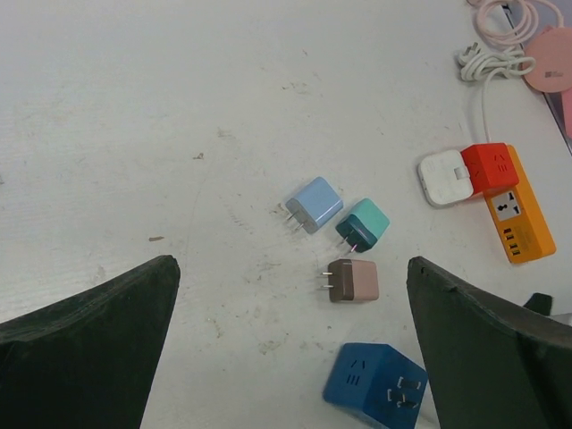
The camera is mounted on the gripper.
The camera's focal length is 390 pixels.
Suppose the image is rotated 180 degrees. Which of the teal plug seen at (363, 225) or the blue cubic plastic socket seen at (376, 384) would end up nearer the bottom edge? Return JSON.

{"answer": "the teal plug"}

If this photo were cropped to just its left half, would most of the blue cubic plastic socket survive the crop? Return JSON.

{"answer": "no"}

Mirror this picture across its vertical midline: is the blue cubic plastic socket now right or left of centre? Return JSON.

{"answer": "left"}

